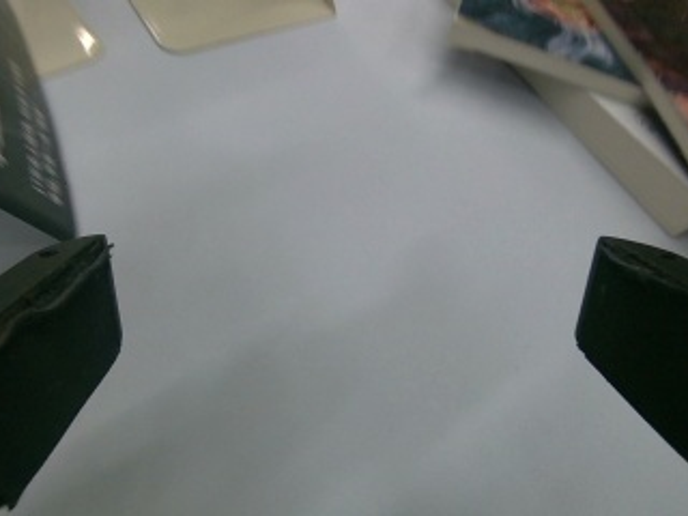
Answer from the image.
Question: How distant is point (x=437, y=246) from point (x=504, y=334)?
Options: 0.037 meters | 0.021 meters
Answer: 0.037 meters

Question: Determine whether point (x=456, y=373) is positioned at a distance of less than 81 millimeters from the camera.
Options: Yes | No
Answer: No

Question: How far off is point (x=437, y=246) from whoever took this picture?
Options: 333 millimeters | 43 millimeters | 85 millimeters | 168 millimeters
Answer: 168 millimeters

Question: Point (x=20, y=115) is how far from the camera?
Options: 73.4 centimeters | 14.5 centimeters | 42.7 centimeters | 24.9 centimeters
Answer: 14.5 centimeters

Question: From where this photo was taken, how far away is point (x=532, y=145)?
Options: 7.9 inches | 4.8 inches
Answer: 7.9 inches

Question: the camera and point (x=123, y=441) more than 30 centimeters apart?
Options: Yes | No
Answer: No

